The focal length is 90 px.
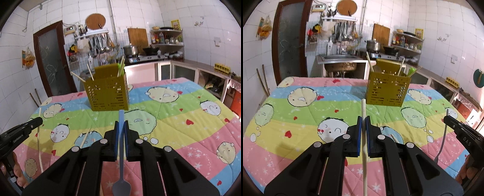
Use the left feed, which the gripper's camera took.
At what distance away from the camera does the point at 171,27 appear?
1304 millimetres

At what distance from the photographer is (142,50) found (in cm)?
155.5

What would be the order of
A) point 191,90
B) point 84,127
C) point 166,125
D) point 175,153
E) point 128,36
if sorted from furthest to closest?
point 128,36 > point 191,90 > point 84,127 > point 166,125 > point 175,153

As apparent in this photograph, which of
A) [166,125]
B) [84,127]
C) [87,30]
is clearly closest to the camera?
[166,125]

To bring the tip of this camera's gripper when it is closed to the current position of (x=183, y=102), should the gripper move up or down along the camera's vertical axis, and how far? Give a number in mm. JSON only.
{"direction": "up", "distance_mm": 23}

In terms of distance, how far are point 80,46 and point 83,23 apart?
49.8cm

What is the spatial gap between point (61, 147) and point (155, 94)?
1.394ft

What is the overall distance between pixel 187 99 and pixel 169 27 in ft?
6.35

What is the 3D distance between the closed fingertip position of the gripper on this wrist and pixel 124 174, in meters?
0.12

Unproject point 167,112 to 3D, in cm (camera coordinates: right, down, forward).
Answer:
(16.0, 4.6, 28.5)

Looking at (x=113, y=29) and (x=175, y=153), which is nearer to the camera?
(x=175, y=153)

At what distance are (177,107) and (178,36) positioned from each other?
6.788 ft

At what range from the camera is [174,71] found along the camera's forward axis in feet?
4.67

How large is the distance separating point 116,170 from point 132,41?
1922 mm

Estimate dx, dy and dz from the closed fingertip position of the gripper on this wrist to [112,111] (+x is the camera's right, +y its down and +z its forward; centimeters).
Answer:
(-3.3, 1.1, 22.5)

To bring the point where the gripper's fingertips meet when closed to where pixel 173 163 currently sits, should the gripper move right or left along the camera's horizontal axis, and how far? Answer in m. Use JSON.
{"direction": "right", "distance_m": 0.033}

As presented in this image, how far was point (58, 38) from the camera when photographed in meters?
1.09

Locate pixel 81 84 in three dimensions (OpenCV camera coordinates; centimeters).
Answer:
(-73.7, -27.1, 161.5)

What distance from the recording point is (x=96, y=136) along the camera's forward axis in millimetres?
254

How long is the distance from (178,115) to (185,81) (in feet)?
1.03

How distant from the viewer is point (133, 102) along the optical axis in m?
0.39

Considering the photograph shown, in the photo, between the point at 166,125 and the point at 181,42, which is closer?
the point at 166,125

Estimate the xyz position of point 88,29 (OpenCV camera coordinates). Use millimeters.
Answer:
(-570, -1210, 1212)

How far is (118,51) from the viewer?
1550 millimetres

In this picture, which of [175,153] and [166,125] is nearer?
[175,153]

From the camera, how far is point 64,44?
1.19 m

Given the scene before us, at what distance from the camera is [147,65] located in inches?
53.18
